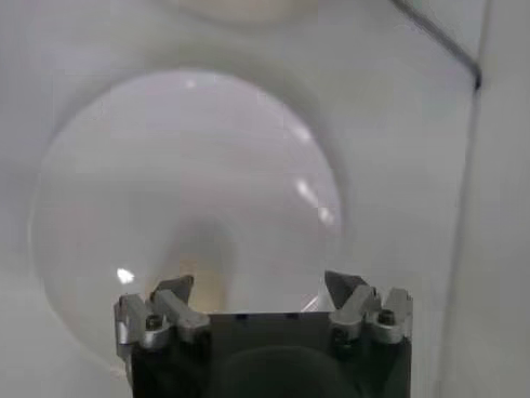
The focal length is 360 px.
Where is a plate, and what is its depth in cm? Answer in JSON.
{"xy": [187, 185], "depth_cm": 38.8}
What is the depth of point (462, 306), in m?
0.43
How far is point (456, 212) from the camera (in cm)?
44.3
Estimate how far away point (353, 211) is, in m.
0.42
